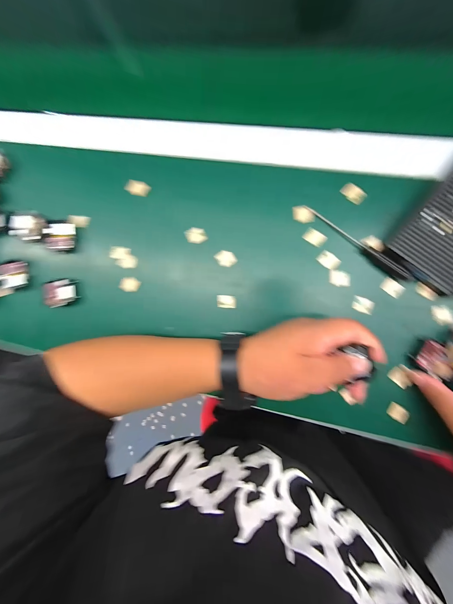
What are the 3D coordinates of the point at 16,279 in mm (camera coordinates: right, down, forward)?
(-308, -33, 333)

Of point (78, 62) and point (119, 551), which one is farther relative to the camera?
point (78, 62)

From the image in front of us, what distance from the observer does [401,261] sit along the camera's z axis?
24.7 centimetres

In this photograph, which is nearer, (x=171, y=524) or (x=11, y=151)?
(x=171, y=524)

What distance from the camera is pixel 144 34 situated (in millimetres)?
587

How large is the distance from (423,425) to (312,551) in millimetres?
171

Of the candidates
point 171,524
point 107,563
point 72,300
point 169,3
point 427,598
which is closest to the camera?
point 107,563

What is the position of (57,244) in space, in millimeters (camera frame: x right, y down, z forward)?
(-232, -79, 310)

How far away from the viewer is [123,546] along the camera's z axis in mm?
144

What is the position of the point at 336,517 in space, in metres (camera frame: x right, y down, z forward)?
(0.112, 0.219, 0.230)

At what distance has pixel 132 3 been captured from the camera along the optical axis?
1.806 feet

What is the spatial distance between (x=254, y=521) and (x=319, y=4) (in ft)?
3.403

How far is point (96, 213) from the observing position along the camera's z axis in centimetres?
35.3

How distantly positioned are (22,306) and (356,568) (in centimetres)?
48.0

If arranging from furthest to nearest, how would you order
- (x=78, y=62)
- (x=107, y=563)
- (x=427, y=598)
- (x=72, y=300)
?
(x=78, y=62) → (x=72, y=300) → (x=427, y=598) → (x=107, y=563)

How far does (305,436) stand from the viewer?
41.2 cm

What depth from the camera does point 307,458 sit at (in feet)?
1.311

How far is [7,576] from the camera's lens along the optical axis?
0.112m

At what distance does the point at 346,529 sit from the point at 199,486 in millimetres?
155

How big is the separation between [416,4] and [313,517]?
40.95 inches

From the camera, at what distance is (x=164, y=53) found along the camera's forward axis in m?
0.618

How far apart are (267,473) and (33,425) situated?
0.211m

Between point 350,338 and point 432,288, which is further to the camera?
point 432,288
